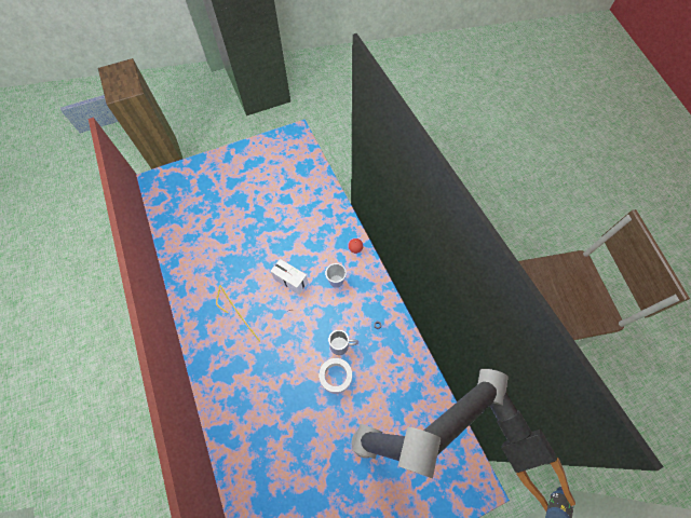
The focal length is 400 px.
camera to the bottle located at 558,505 distance pls
Roughly is fine. Tell me briefly.
Answer: That's 0.9 metres.
camera to the mug located at 340,341 distance pls
Roughly is fine. Tell me briefly.
Answer: That's 1.4 metres.
camera to the box located at 289,276 distance pls
Roughly is fine. Tell me briefly.
Answer: That's 1.4 metres.
camera to the surface at 339,354 distance pls
Roughly is fine. Tell me briefly.
Answer: That's 1.4 metres.
camera to the surface at 288,272 distance pls
Roughly is fine. Tell me briefly.
Answer: That's 1.4 metres.
camera to the surface at 502,390 distance pls
Roughly is fine. Tell me briefly.
Answer: That's 0.9 metres.
Find the distance between the surface at 407,392 and the camera. Roughly is fine. Tell me briefly.
Answer: Roughly 1.3 metres from the viewpoint.
Looking at this photo, what's the depth of the surface at 113,489? Roughly is fine. Tell me briefly.
Answer: 2.0 metres, roughly.
